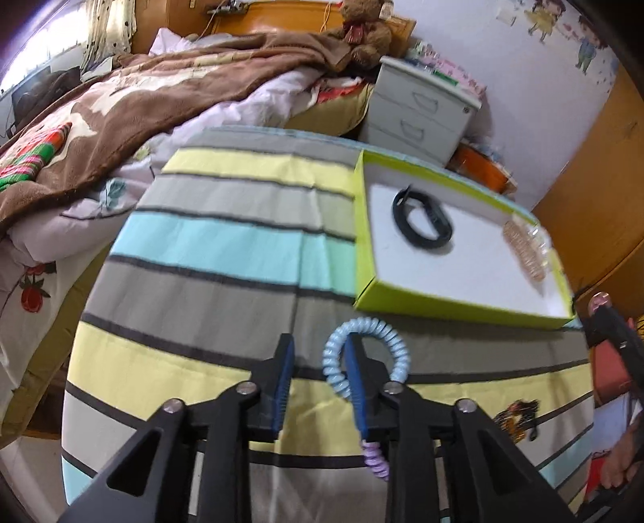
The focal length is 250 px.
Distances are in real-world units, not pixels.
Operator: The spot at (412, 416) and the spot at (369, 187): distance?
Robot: About 21.2 centimetres.
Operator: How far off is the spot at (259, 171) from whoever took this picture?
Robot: About 21.4 centimetres.
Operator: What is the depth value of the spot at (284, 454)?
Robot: About 10.6 centimetres.
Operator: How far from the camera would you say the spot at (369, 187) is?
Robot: About 22.9 centimetres.
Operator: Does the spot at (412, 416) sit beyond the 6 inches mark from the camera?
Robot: No.
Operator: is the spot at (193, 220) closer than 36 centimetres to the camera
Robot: Yes.
